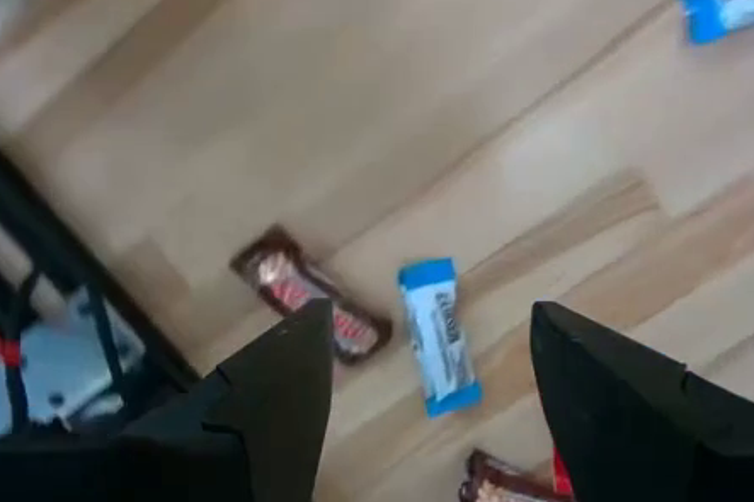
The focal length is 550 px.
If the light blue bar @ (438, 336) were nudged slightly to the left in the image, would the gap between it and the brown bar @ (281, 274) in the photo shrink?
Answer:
yes
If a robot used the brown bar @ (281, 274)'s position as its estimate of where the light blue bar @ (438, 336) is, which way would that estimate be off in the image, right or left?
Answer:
left
